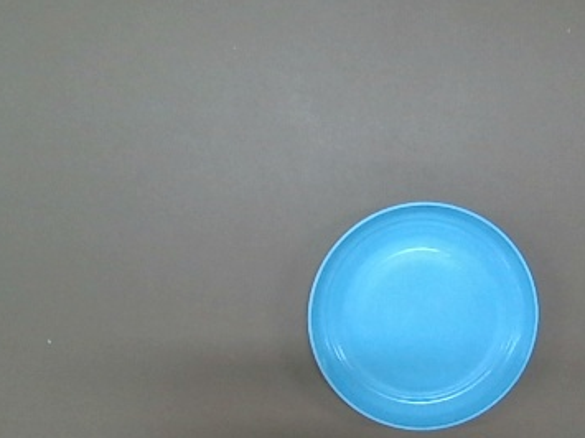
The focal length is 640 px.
In this image, the depth of the blue plate at (422,313) is roughly 54.8 cm.
From the spot at pixel (30,209) to the blue plate at (422,313) it is 35.1 cm.
The spot at pixel (193,198) appears at a camera distance of 57.1 cm.
The spot at pixel (93,394) has a depth from the camera of 57.9 cm.
